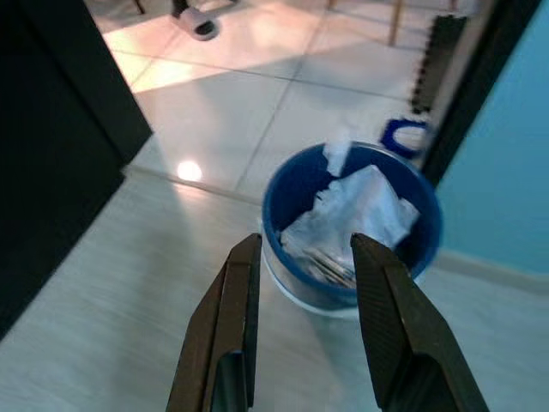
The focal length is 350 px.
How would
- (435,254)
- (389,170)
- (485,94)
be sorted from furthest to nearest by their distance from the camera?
1. (389,170)
2. (435,254)
3. (485,94)

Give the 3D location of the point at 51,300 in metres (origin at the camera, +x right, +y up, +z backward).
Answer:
(-0.541, -0.235, -0.836)

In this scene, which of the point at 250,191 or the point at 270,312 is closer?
the point at 270,312

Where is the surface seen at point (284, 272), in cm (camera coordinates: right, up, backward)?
(1.4, -11.4, -57.4)

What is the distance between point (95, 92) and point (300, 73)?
65.6cm

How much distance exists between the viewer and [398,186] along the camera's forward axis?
2.054 feet

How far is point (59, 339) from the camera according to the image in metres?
0.792

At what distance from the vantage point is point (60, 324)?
80.7 centimetres

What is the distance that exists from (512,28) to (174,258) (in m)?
0.769

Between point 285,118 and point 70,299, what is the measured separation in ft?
2.504

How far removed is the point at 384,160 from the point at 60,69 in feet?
2.359

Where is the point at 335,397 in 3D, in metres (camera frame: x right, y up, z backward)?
(0.116, -0.376, -0.671)

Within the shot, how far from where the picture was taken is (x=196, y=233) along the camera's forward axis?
2.910 ft

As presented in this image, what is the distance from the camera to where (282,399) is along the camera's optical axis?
67.7cm

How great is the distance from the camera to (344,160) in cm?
65.0

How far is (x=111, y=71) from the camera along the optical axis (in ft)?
2.868

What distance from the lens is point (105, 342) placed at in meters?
0.780

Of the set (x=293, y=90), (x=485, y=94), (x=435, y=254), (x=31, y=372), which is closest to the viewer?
(x=485, y=94)

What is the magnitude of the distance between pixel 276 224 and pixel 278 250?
0.096 meters

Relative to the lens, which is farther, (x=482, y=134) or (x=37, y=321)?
(x=37, y=321)

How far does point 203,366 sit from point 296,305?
0.734 meters

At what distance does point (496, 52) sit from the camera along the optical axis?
38.8 centimetres

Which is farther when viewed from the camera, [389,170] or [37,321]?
[37,321]
